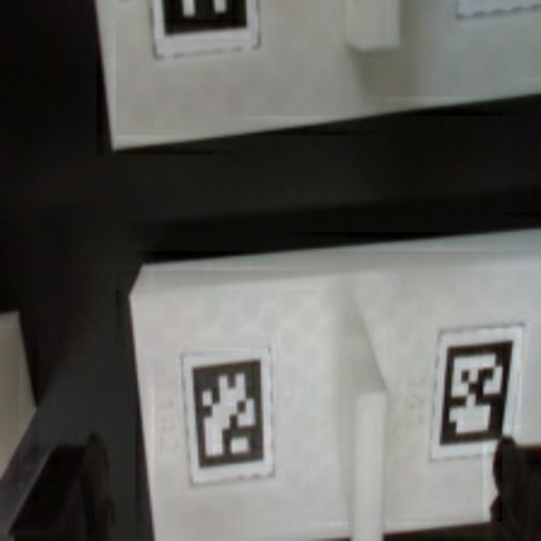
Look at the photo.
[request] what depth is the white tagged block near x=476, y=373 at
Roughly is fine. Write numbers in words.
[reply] twelve centimetres
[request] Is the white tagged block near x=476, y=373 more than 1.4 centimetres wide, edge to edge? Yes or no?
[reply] yes
